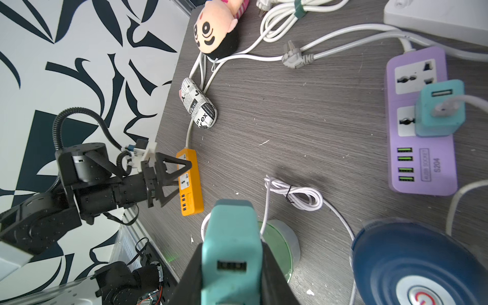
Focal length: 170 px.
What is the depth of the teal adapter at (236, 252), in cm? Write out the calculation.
True span ~ 2.6 cm
Endpoints: (202, 251), (262, 253)
Span in pixels = sqrt((262 - 202)**2 + (253 - 251)**2) = 60 px
Distance from the camera = focal length * true span / span in pixels = 170 * 2.6 / 60 = 7.4 cm
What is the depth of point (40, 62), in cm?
41.2
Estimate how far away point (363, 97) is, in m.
0.256
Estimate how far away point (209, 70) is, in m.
0.483
